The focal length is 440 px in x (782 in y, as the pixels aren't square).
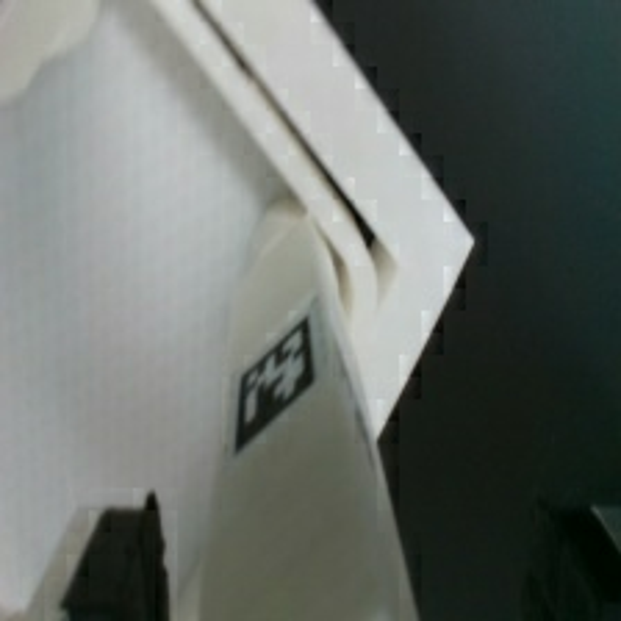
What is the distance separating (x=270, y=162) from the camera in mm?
171

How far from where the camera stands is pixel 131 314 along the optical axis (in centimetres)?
17.8

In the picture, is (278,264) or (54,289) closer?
(278,264)

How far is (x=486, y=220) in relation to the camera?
18.8 centimetres

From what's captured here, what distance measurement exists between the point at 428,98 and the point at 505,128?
0.035 m

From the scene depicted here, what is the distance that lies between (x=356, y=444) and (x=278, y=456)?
0.054 feet

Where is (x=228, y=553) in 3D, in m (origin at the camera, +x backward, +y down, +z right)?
(-0.081, 0.026, -0.016)

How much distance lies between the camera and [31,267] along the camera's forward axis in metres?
0.169

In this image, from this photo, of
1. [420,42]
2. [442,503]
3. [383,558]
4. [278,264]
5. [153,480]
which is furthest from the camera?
[442,503]

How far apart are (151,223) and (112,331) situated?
0.102 feet

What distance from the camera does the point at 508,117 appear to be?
18.0cm

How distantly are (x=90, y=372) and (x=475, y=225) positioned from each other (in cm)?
16.5

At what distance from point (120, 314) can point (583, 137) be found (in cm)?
19.7

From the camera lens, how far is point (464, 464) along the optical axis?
0.699 ft

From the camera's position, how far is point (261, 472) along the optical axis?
88 mm

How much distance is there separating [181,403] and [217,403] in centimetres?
1.5

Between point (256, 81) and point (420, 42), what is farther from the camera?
point (420, 42)

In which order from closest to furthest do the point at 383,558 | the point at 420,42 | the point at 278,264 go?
the point at 383,558 → the point at 278,264 → the point at 420,42

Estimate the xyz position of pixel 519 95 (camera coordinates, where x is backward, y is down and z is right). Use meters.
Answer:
(-0.179, -0.048, 0.083)

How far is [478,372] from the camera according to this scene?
20.3 cm

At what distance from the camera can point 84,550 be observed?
74 millimetres

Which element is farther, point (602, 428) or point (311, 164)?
point (602, 428)

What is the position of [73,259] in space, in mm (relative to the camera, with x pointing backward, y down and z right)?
(-171, -10, -94)
